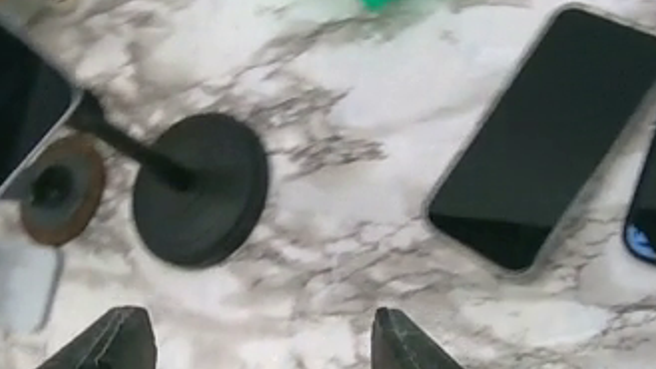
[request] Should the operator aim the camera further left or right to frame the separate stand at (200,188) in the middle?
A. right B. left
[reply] B
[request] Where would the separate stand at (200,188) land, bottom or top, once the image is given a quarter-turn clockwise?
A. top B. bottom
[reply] A
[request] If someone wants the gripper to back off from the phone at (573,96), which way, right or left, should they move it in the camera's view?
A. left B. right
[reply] A
